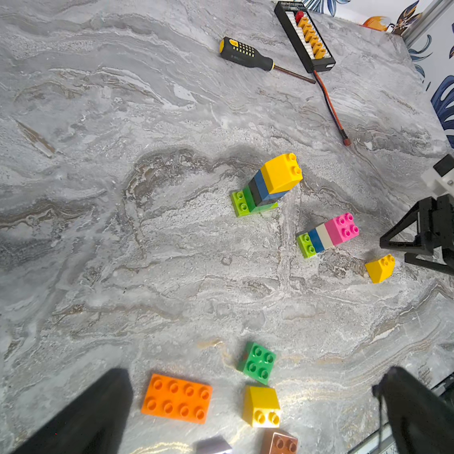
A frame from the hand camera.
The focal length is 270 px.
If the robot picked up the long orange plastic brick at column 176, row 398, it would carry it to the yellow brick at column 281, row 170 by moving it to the right in the frame.
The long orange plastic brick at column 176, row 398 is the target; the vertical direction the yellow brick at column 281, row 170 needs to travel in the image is down.
